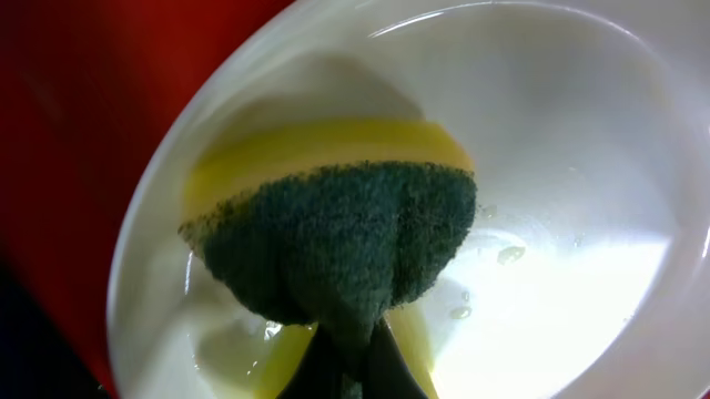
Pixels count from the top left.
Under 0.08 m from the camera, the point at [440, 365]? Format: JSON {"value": false}
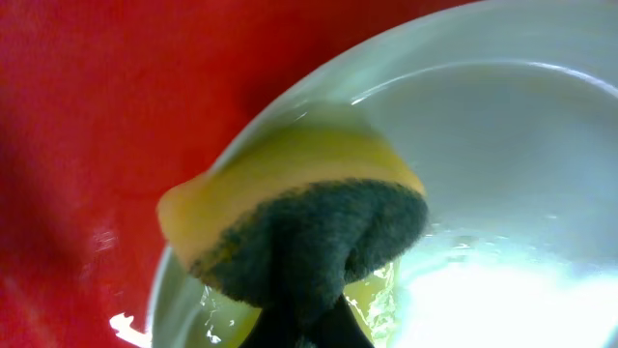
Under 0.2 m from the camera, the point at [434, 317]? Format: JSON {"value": true}
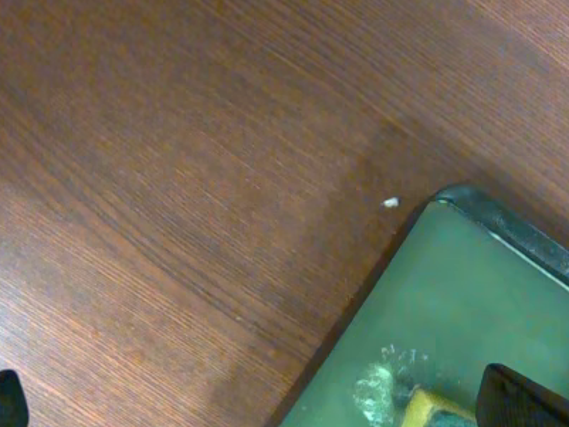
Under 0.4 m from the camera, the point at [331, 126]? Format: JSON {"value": true}
